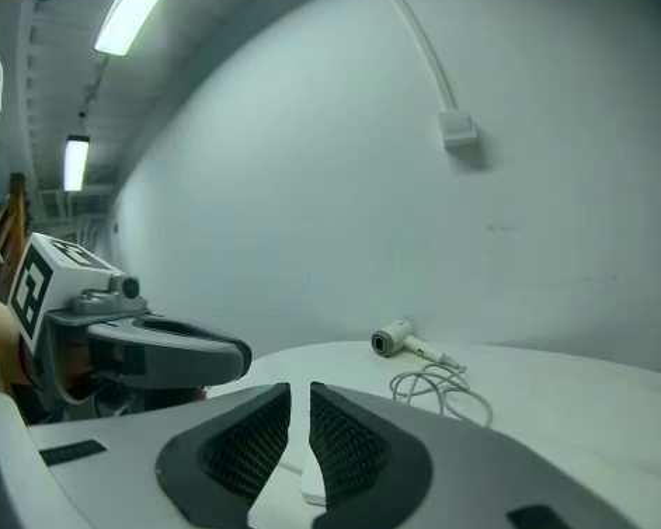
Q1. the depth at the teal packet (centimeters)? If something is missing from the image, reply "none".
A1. none

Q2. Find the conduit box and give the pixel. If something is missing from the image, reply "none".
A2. x=456, y=131

